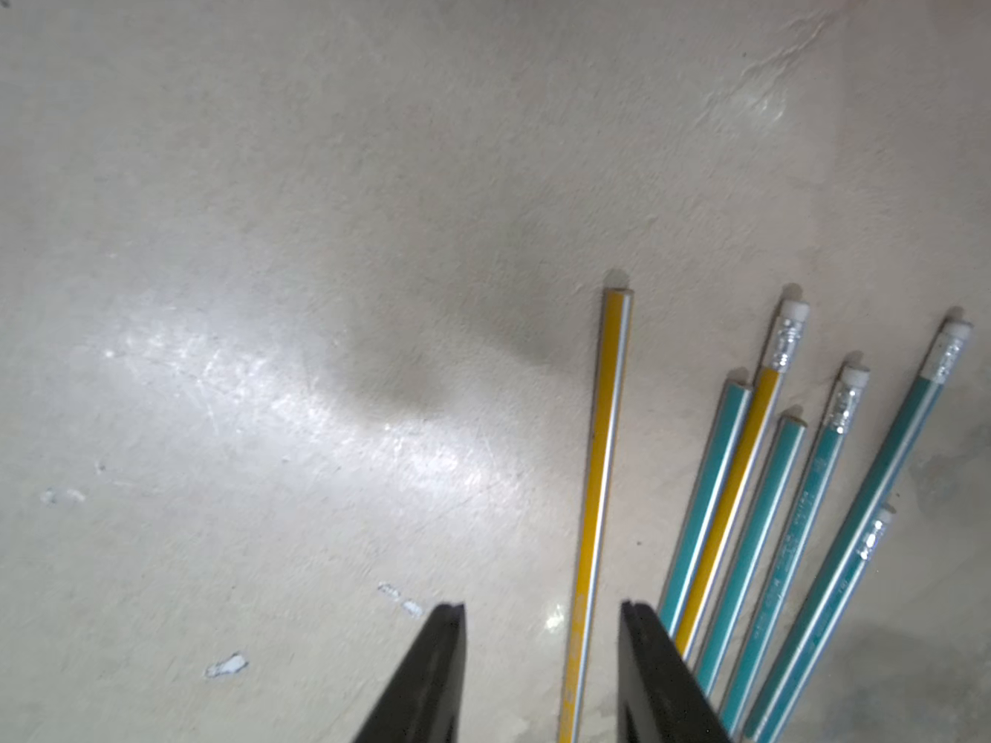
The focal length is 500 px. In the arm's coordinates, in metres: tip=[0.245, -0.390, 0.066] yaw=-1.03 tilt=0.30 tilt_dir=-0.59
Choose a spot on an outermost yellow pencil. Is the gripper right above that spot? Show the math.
Outermost yellow pencil: at (596, 469)
Going straight down, the gripper lands at: (505, 486)
Offset right in the image ~ 0.027 m
Offset up in the image ~ 0.002 m
Image right, in the arm's axes = (cos(yaw), sin(yaw)) = (cos(-1.03), sin(-1.03)) = (0.515, -0.857)
Image up, in the arm's axes = (-sin(yaw), cos(yaw)) = (0.857, 0.515)
Move = offset right * image right + offset up * image up = 0.027 * (0.515, -0.857) + 0.002 * (0.857, 0.515) = (0.016, -0.022) m
Goal = tip + move = (0.245, -0.390) + (0.016, -0.022) = (0.261, -0.412) m
Distance to move = sqrt(0.016**2 + (-0.022)**2) = 0.027 m
Lined up (within 0.02 m)? 0.027 >= 0.02, so no
